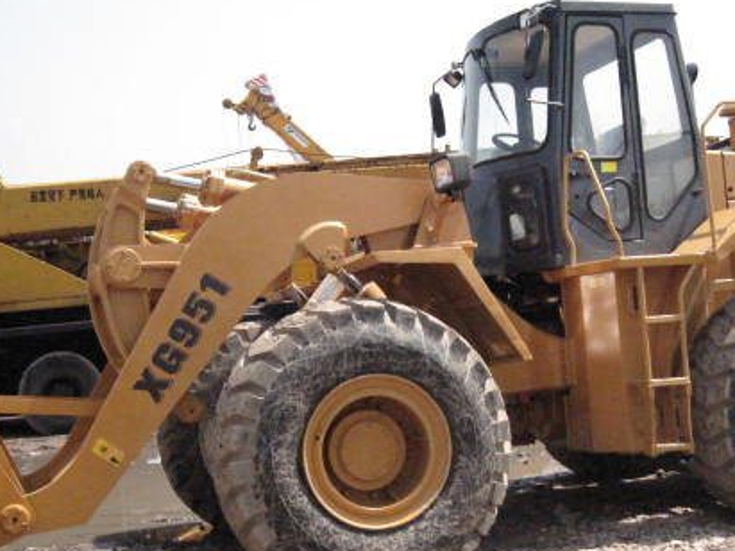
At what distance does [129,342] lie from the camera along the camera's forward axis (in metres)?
4.90

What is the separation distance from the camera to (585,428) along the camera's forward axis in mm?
5741

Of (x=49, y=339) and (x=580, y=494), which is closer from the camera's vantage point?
(x=580, y=494)

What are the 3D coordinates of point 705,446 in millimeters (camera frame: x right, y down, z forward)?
(1813, 915, 5453)

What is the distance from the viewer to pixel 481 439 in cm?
479

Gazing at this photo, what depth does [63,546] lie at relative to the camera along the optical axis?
6.33 metres

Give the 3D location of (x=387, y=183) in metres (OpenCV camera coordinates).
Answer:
(0.10, -0.48, 5.39)

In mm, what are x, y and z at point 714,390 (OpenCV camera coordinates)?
(1848, 613, 5430)

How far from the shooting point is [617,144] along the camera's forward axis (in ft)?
19.4

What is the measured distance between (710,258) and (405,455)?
209 centimetres

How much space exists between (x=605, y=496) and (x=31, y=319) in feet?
29.2

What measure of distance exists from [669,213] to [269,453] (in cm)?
289

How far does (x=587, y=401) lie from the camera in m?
5.71

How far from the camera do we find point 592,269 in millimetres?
5614

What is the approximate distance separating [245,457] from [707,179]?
3.29m

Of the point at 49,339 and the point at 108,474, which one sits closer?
the point at 108,474

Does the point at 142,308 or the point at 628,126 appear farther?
the point at 628,126

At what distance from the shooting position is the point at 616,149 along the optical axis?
5.90 metres

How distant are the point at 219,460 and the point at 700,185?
3.32 meters

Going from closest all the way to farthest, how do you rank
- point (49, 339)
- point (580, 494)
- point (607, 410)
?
point (607, 410) → point (580, 494) → point (49, 339)

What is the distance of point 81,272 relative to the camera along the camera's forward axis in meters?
14.1

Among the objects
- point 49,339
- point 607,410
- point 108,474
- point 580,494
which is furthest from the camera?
point 49,339

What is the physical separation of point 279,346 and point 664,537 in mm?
2355
